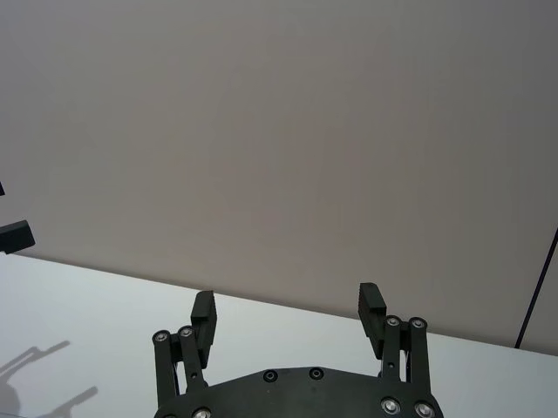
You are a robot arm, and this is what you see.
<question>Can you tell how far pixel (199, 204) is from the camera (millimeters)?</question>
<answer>about 467 millimeters</answer>
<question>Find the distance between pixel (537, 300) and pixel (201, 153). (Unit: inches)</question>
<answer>about 17.8 inches</answer>
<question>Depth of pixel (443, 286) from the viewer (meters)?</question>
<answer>about 0.438 meters</answer>
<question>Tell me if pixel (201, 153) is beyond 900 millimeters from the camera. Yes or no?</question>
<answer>no</answer>
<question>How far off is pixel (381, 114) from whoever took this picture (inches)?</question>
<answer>about 14.5 inches</answer>
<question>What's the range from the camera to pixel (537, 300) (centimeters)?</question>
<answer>about 41.7 centimeters</answer>
